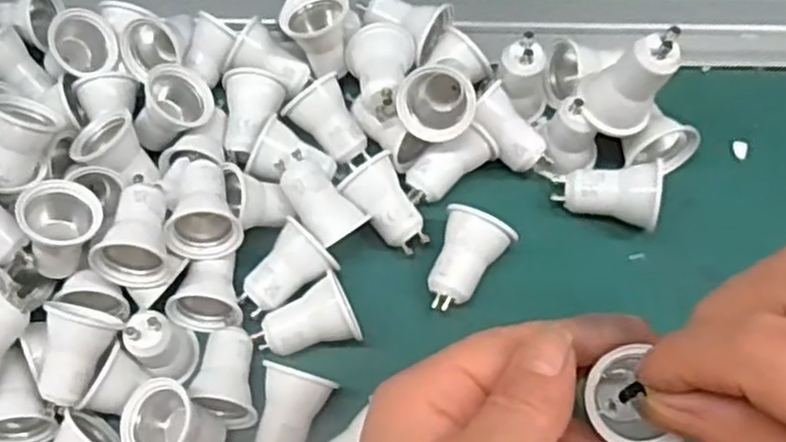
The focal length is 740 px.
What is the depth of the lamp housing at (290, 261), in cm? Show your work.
Edges: (242, 298), (324, 246)
Actual span ~ 4.5 cm
Apparent span = sqrt((324 - 242)**2 + (298 - 246)**2) = 97 px
Depth = focal length * actual span / apparent span = 740 * 4.5 / 97 = 34.3 cm
